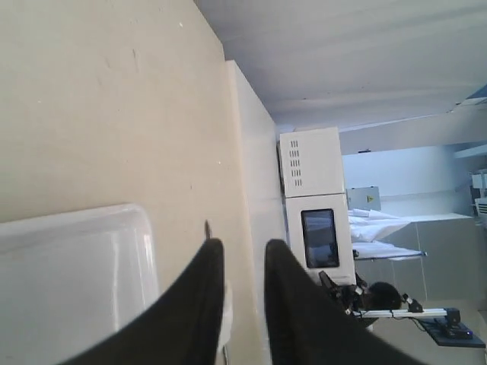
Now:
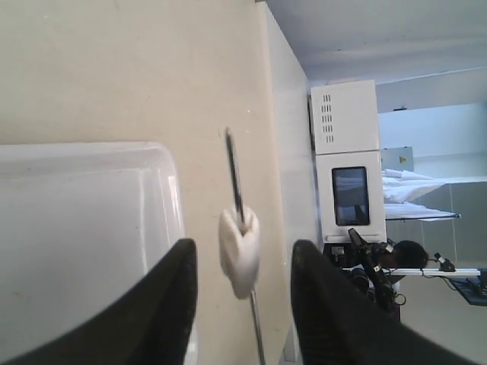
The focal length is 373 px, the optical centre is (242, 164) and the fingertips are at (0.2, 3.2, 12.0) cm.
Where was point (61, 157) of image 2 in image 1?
[50, 227]
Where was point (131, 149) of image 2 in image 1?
[110, 213]
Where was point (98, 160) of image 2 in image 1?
[81, 226]
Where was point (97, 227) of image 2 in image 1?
[78, 290]
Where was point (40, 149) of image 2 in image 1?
[33, 223]
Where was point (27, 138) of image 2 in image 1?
[21, 214]
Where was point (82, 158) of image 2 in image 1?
[68, 226]
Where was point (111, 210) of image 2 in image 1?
[91, 272]
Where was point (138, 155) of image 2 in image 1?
[117, 217]
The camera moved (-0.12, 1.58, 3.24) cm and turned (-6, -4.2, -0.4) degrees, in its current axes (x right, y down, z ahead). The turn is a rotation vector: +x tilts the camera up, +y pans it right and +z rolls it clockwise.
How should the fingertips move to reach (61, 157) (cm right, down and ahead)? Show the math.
Same point in image 1: (50, 227)
Lens distortion: small
Without the rotation = (50, 227) rotated by (6, 4.2, 0.4) degrees = (85, 185)
Disparity in y = 185 - 157 = 28 px
Pixels from centre = 185 - 164 = 21 px
Depth = (focal length × move down - pixels from centre × move ahead) / disparity = (373 × 1.58 - 21 × 3.24) / 28 = (589.34 - 68.04) / 28 = 521.3 / 28 = 18.6 cm
Right of the camera = (x - centre x) × depth / focal length = (61 - 242) × 18.6 / 373 = -9.0 cm
Down from the camera = (y - centre y) × depth / focal length = (157 - 164) × 18.6 / 373 = -0.3 cm
Offset = (right, down, depth) - fingertips = (-9.0, -0.3, 18.6) - (0.2, 3.2, 12.0) = (-9.2, -3.5, 6.6) cm
Is that point where the fingertips would close? no
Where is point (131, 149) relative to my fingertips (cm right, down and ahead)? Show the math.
Same point in image 1: (110, 213)
Lens distortion: small
Without the rotation = (110, 213) rotated by (6, 4.2, 0.4) degrees = (141, 172)
Disparity in y = 172 - 149 = 23 px
Pixels from centre = 172 - 164 = 8 px
Depth = (focal length × move down - pixels from centre × move ahead) / disparity = (373 × 1.58 - 8 × 3.24) / 23 = (589.34 - 25.92) / 23 = 563.42 / 23 = 24.5 cm
Right of the camera = (x - centre x) × depth / focal length = (131 - 242) × 24.5 / 373 = -7.3 cm
Down from the camera = (y - centre y) × depth / focal length = (149 - 164) × 24.5 / 373 = -1.0 cm
Offset = (right, down, depth) - fingertips = (-7.3, -1.0, 24.5) - (0.2, 3.2, 12.0) = (-7.5, -4.2, 12.5) cm
Is that point where the fingertips would close? no
